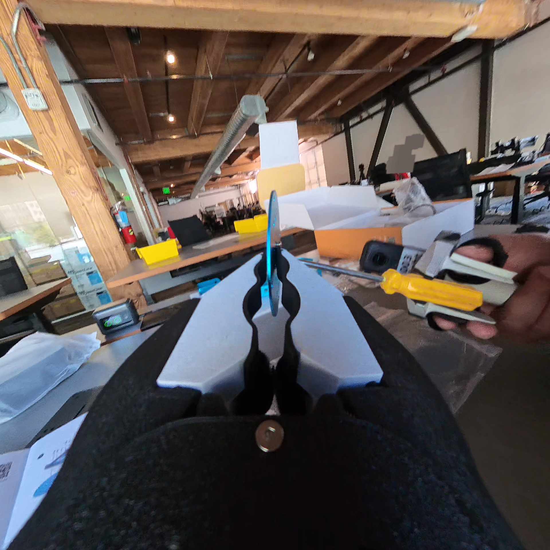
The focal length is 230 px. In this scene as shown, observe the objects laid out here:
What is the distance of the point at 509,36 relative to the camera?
13.894 feet

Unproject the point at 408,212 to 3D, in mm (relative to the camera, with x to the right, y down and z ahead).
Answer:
(392, -185, 679)

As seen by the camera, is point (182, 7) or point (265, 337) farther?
point (182, 7)

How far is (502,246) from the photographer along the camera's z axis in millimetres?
205

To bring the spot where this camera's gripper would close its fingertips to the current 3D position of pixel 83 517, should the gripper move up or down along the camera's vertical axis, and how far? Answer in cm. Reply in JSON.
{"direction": "down", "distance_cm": 5.6}

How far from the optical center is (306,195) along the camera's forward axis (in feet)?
3.389

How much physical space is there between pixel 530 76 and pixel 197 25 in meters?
5.811

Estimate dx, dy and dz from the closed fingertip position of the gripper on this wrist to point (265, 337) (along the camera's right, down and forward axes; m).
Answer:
(-0.016, 0.114, 0.215)

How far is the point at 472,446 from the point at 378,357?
0.180 meters

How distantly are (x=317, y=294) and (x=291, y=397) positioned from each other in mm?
179

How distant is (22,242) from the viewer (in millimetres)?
3149

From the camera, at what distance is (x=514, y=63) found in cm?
427.0

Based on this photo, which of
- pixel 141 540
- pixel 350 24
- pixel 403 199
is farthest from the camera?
pixel 350 24

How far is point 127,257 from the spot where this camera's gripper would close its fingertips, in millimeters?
2604

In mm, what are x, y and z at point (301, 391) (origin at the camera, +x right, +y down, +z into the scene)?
(28, 120, 237)

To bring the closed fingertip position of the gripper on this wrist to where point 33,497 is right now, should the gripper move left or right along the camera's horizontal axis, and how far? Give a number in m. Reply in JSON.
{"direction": "left", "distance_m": 0.212}

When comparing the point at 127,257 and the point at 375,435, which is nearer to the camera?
the point at 375,435

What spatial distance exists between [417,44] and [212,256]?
6.529m

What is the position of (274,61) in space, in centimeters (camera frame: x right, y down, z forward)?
(-0.2, -368.5, 398.7)

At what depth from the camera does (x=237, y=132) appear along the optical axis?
4.938m

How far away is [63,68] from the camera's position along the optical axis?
115.15 inches

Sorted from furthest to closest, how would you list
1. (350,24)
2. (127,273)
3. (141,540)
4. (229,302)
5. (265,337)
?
1. (350,24)
2. (127,273)
3. (265,337)
4. (229,302)
5. (141,540)

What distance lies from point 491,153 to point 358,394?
16.124 ft

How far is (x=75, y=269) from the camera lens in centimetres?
342.0

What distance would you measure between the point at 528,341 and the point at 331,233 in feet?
1.637

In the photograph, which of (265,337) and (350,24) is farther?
(350,24)

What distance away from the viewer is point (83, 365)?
0.416 metres
